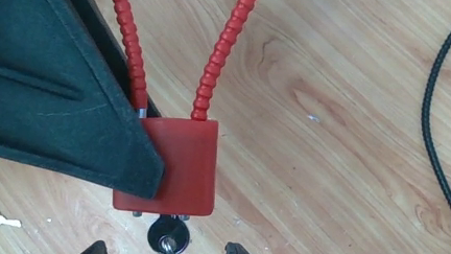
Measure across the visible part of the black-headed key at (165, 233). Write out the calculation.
True size ≈ 1.4 cm
Edges: (151, 226), (187, 245)
Size in pixels = √((187 - 151)² + (245 - 226)²) = 41 px
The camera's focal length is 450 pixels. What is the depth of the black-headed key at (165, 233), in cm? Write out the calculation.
Distance from the camera = focal length × true size / size in pixels = 450 × 1.4 / 41 = 15.4 cm
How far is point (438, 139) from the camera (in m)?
0.327
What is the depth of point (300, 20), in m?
0.351
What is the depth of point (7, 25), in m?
0.127
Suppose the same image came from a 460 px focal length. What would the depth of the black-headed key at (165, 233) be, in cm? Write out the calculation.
Distance from the camera = focal length × true size / size in pixels = 460 × 1.4 / 41 = 15.7 cm
